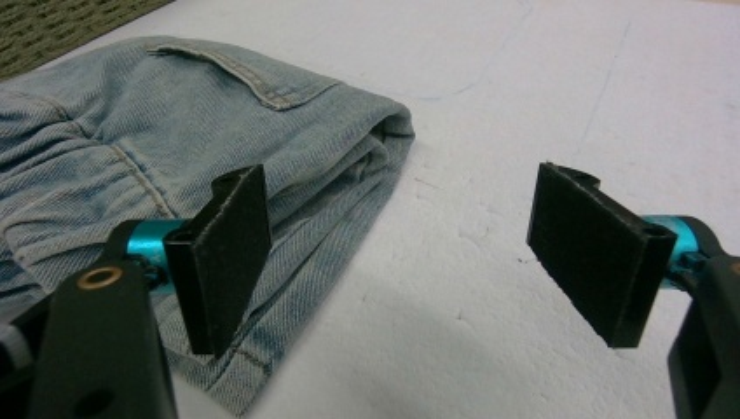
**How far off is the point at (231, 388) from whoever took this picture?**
Approx. 126 millimeters.

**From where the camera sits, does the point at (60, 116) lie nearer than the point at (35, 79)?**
Yes.

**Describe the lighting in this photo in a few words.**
Dim, soft indoor lighting

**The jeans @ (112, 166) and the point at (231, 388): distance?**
Approx. 91 millimeters.

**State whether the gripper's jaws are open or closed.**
The gripper's jaws are open, with a wide gap between them.

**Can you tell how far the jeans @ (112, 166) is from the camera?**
Approx. 139 millimeters.

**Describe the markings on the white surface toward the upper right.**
The white surface has faint, thin blue lines on it.

